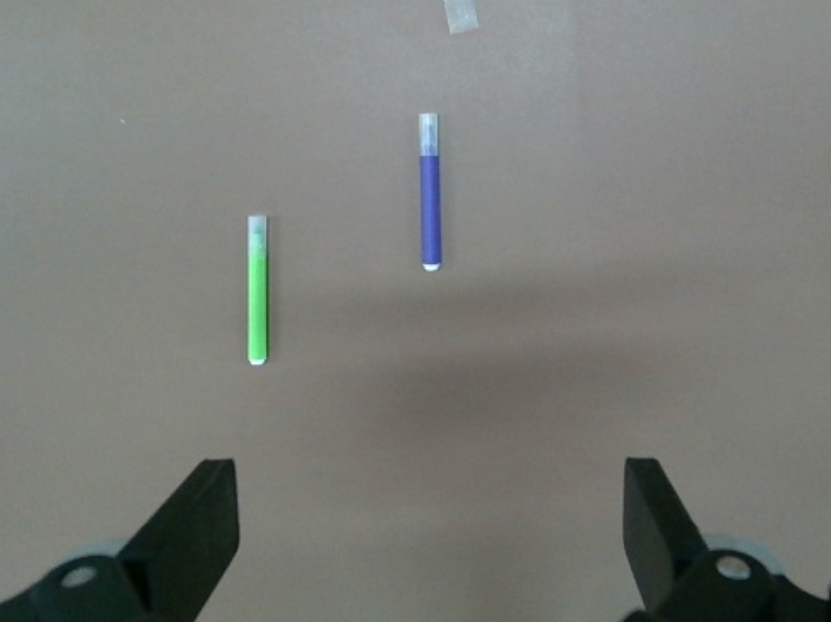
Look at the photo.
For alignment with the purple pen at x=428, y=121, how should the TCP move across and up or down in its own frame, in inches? 1.1 inches to the left, then 4.5 inches up.
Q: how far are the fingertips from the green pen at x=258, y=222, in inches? 17.4 inches.
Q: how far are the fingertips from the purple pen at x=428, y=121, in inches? 16.1 inches.
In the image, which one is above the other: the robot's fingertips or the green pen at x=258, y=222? The green pen at x=258, y=222.
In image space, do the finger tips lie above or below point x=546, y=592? Above.
